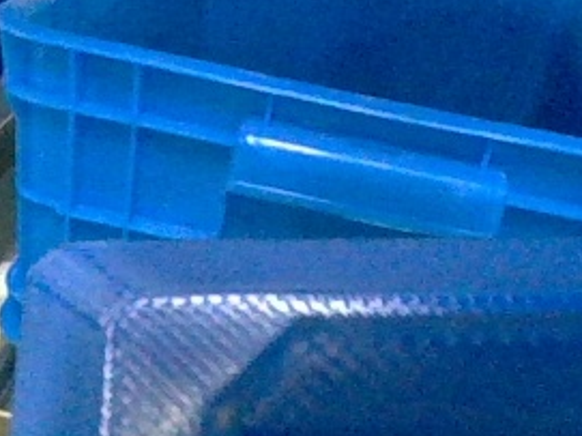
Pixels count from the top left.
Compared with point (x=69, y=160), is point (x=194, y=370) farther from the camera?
no
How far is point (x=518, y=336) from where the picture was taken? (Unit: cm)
6.8 cm
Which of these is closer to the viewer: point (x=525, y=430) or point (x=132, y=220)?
point (x=525, y=430)
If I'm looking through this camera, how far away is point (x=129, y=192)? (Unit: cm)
35.7 cm
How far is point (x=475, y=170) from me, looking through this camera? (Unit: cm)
32.9 cm
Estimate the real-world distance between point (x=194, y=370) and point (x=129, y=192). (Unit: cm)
29.8 cm
